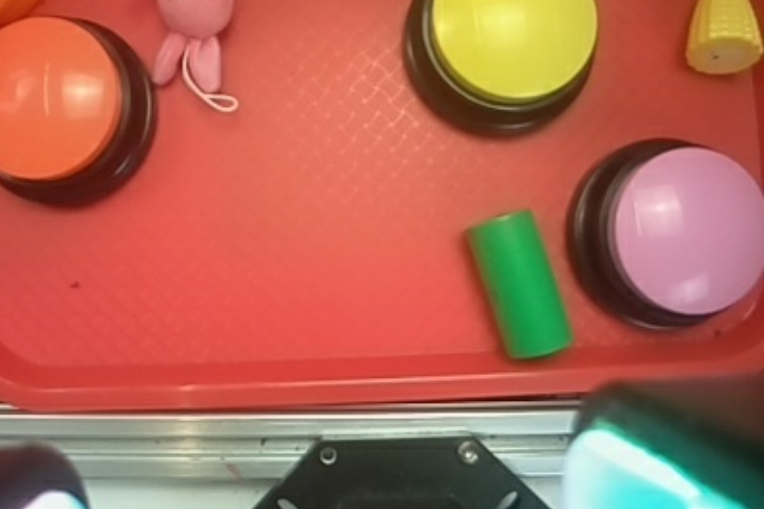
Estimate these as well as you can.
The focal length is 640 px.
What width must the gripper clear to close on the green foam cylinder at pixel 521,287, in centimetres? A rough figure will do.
about 3 cm
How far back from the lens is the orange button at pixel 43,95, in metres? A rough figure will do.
about 0.27 m
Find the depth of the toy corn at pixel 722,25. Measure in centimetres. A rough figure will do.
about 28 cm
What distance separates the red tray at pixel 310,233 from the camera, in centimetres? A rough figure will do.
about 29 cm
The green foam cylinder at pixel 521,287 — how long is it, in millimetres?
about 65 mm
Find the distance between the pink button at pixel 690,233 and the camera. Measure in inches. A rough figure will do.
about 11 in
